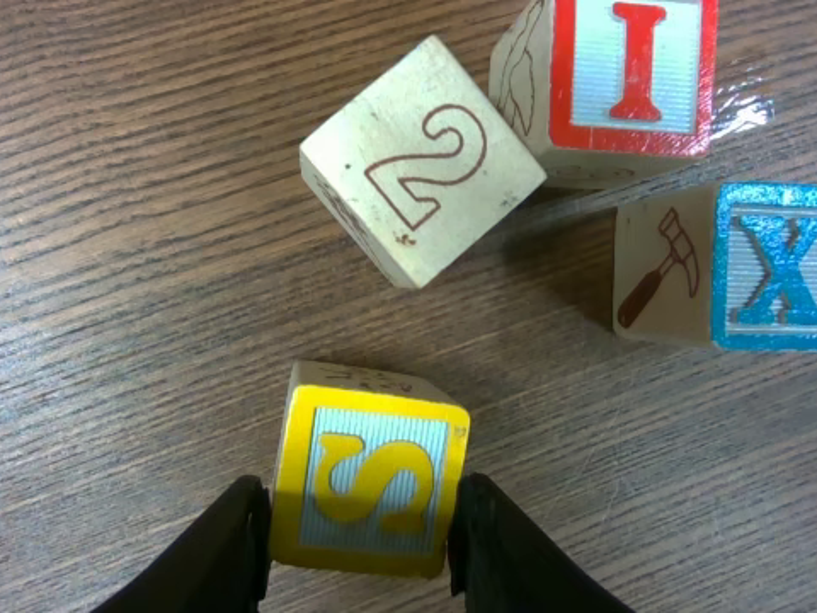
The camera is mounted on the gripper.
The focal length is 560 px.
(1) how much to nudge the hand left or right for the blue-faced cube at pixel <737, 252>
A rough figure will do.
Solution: Right by 65 mm.
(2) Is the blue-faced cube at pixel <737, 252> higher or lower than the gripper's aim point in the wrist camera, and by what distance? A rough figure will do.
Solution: Up by 39 mm.
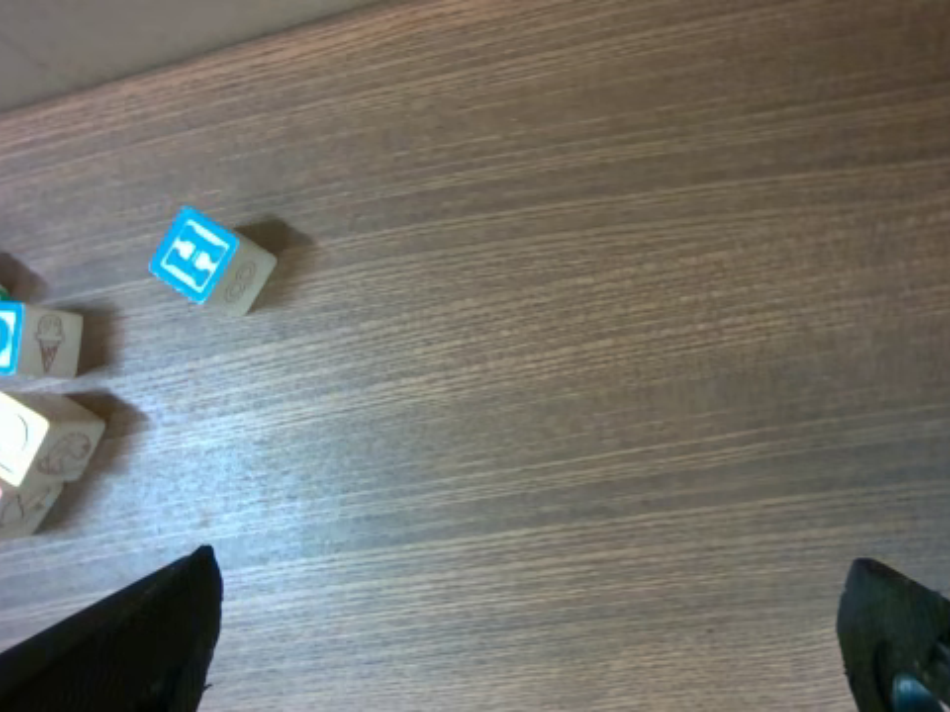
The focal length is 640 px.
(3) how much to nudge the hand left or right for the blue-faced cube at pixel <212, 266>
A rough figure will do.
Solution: Left by 125 mm.
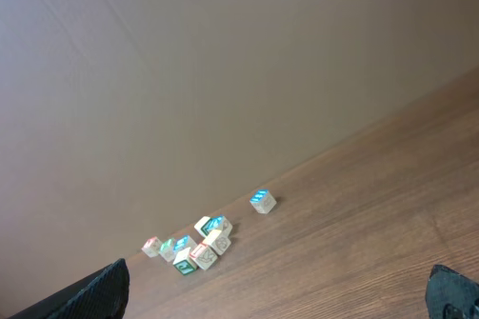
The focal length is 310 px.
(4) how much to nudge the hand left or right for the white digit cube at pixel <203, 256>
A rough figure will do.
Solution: Left by 125 mm.
